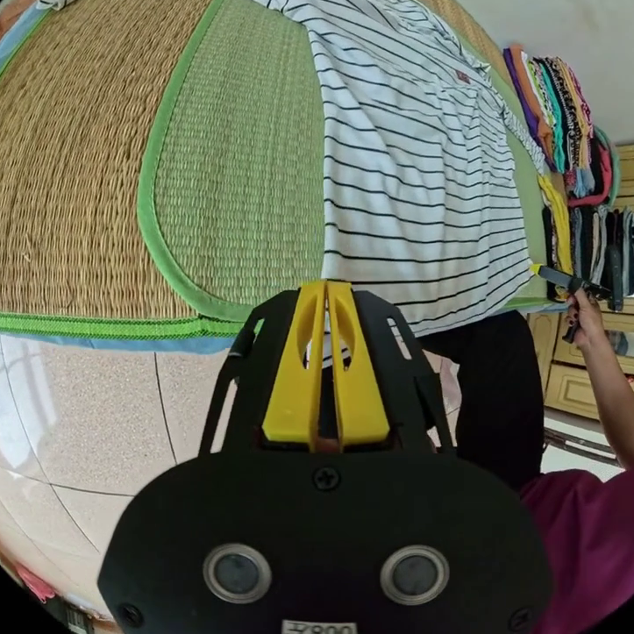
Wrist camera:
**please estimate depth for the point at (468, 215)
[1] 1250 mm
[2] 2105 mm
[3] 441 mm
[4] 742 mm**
[3]

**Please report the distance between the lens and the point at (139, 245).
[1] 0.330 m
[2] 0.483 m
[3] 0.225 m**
[3]

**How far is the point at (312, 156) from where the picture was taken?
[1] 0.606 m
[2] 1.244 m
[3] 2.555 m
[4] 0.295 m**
[4]

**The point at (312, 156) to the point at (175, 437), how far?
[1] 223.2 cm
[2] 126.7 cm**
[2]

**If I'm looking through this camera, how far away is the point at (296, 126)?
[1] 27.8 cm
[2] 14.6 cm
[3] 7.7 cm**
[1]

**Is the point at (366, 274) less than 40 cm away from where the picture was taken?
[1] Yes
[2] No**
[1]

